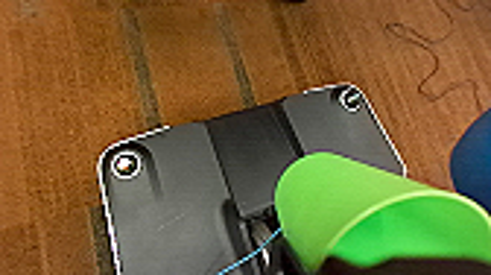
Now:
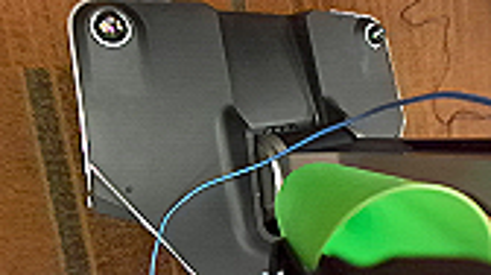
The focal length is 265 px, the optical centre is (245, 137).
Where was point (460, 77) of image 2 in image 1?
out of view
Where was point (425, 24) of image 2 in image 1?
[449, 92]
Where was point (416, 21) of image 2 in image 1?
[438, 92]
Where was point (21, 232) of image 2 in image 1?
out of view
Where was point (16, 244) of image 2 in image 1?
out of view
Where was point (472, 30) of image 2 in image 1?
out of view
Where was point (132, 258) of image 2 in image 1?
out of view
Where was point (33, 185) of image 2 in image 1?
out of view
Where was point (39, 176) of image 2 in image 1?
out of view
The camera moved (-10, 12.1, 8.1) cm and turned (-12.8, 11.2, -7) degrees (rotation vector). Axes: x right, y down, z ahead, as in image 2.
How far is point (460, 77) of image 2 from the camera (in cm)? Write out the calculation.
Match in image 1: out of view, so can't triangulate
Depth ~ 122.8 cm
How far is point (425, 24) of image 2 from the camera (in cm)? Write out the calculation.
Match in image 1: (449, 92)
Lens distortion: small
With the camera's turn undone = (449, 92) rotated by (12.8, -11.2, 7) degrees = (391, 58)
Shift in x = 391 - 425 = -34 px
Pixels from centre = 391 - 245 = 146 px
Depth = (focal length * move right - pixels from centre * move ahead) / shift = (265 * (-10) - 146 * 8.1) / (-34) = (-2650 - 1182.6) / (-34) = -3832.6 / (-34) = 112.7 cm
